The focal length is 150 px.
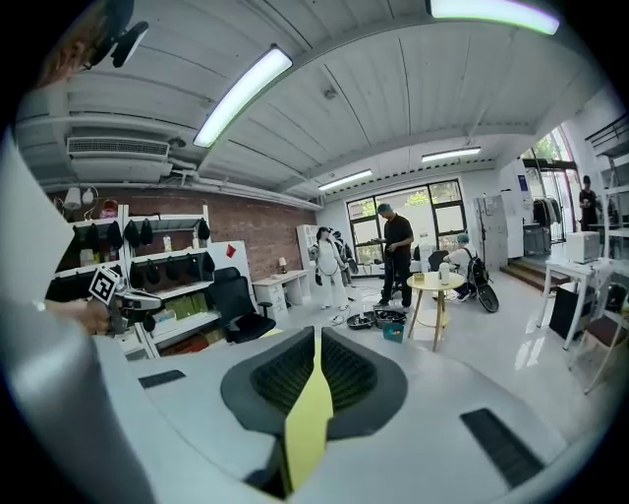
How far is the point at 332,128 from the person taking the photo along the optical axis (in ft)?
8.150

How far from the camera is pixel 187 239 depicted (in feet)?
8.554

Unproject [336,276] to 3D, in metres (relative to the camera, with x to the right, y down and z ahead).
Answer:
(0.640, 0.553, 3.814)

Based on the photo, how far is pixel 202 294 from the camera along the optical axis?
2290 mm

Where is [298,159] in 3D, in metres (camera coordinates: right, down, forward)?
(-0.350, -2.472, 3.548)

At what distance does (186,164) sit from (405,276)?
16.255ft

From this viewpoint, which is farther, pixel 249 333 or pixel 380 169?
pixel 380 169

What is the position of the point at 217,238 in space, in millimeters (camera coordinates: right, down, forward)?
(-2308, -392, 3343)

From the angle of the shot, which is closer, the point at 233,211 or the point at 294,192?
the point at 233,211

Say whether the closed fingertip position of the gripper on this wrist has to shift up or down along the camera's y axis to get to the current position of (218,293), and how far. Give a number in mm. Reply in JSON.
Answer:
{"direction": "down", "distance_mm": 572}

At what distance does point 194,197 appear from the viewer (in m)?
2.873

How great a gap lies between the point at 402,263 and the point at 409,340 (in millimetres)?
1490

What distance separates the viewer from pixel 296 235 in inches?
243.07

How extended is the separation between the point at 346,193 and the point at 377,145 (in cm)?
359.6

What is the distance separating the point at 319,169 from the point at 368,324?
415.9 cm

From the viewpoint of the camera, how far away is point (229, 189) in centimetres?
323.4

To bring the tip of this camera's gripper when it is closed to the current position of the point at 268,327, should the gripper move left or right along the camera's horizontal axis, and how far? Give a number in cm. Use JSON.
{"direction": "left", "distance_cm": 65.0}

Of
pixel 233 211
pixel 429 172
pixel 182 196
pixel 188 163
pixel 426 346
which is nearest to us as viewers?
pixel 426 346

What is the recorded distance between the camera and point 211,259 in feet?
7.279

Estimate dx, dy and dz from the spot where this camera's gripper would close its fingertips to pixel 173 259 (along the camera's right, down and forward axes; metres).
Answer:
(-2.042, 0.017, 1.662)

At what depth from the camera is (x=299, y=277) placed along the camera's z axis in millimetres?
4767

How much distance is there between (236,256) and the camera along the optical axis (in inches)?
107.95

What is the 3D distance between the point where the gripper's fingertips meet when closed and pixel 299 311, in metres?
4.429

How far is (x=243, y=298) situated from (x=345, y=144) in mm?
3990

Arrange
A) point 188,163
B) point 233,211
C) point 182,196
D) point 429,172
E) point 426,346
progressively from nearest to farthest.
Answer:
point 426,346 < point 188,163 < point 182,196 < point 233,211 < point 429,172

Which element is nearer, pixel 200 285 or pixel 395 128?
pixel 200 285

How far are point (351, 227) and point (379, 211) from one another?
4.567 metres
